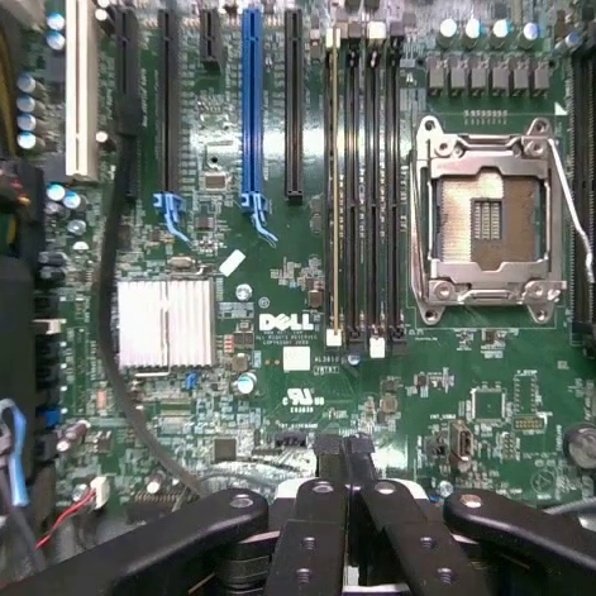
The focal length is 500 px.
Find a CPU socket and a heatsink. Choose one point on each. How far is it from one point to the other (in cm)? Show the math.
CPU socket: pixel (486, 223), depth ≈ 24.8 cm
Heatsink: pixel (165, 316), depth ≈ 23.9 cm
Difference in the image plane ≈ 16.4 cm
Depth difference = 24.8 − 23.9 = 0.9 cm
Distance = √(difference in the image plane² + depth difference²) = √(16.4² + 0.9²) = 16.4 cm
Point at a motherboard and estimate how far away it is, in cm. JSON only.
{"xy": [390, 215], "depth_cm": 24.3}
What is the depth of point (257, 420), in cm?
24.9
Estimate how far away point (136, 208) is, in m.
0.25
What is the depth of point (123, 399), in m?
0.24
